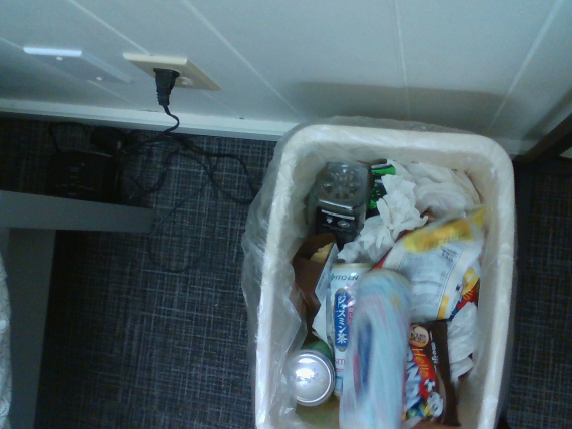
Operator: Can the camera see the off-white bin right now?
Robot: Yes.
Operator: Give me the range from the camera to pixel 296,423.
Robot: The depth is 0.676 meters.
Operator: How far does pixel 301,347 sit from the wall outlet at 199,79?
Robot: I'd say 0.352 meters.
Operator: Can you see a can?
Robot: Yes.
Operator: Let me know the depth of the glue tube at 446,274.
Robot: I can't see the glue tube here.
